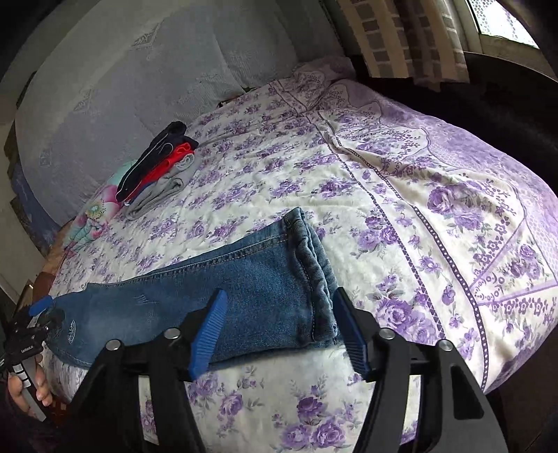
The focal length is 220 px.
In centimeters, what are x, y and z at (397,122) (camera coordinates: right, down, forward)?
(22.9, -22.7, 33.6)

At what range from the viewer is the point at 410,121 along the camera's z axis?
312mm

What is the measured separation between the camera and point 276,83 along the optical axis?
0.643m

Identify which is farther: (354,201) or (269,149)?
(269,149)

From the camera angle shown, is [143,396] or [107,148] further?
[107,148]

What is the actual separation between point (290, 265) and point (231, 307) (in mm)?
60

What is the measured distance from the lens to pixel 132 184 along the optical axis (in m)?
0.486

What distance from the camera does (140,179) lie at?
484 millimetres

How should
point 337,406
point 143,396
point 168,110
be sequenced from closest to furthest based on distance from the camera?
point 337,406 → point 143,396 → point 168,110

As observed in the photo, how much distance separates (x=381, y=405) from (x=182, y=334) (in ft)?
0.245

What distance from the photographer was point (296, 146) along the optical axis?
413 millimetres

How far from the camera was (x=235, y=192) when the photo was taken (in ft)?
1.198

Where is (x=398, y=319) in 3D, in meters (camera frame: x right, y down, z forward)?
(0.079, 0.055, 0.123)

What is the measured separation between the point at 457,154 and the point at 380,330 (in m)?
0.297

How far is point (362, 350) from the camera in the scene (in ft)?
0.222

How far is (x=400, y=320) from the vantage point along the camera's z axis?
0.121m

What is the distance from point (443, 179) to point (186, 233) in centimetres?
37.3

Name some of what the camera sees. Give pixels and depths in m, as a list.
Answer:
- bed [401,216]: 0.186 m
